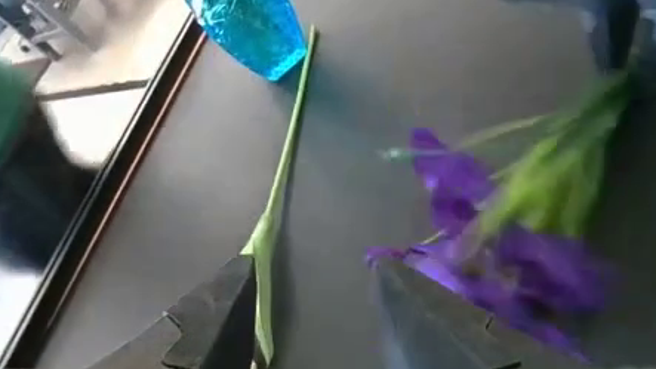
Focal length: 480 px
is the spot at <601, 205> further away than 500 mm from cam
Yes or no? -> no
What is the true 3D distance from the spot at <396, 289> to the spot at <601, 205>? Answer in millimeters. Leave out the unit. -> 190
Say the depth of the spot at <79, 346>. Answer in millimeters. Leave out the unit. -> 372
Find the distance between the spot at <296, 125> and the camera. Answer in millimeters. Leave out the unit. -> 378
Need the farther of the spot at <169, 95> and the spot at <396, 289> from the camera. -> spot at <169, 95>
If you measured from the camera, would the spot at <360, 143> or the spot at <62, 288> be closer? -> spot at <360, 143>
